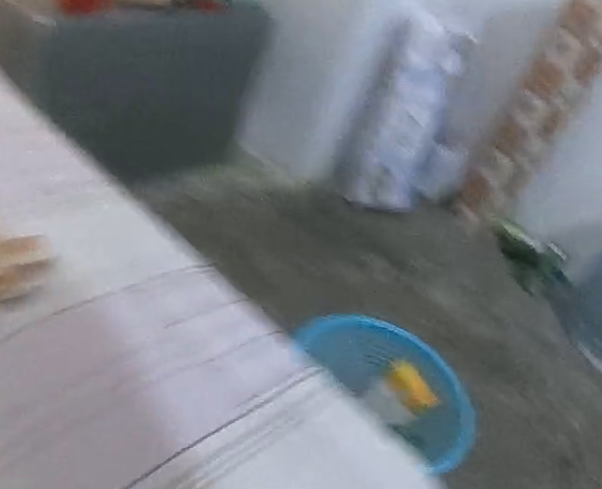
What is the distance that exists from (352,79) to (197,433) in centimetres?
123.2

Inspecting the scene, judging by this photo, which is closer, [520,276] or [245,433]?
[245,433]

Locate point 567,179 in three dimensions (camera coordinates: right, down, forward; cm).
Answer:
(74.4, -21.2, 149.9)

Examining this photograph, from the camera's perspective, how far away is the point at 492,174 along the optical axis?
1525 mm

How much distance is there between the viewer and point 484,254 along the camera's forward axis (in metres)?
1.545

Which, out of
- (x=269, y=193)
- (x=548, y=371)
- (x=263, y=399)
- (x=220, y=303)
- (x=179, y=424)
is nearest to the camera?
(x=179, y=424)

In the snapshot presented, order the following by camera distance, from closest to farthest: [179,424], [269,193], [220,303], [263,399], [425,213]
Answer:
[179,424] < [263,399] < [220,303] < [269,193] < [425,213]

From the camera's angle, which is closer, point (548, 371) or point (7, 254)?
point (7, 254)

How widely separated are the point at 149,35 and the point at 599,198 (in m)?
1.204

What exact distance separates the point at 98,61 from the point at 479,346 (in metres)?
0.961

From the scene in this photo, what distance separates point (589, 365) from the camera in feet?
4.355

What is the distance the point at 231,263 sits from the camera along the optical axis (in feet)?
3.699

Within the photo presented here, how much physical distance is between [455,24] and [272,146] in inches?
22.07

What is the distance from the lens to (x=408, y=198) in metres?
1.510

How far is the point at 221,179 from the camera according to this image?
137.1cm

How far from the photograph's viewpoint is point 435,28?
127.0 centimetres

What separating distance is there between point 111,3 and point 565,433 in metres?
1.244

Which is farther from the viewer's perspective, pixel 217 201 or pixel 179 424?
pixel 217 201

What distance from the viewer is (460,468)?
911 millimetres

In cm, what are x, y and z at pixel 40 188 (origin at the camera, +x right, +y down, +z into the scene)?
(-17.1, -4.4, 35.6)

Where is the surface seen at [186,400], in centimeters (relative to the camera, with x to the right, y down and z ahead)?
(-5.5, 7.3, 26.3)

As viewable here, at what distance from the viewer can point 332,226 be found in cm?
137.1

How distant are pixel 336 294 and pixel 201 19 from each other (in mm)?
620
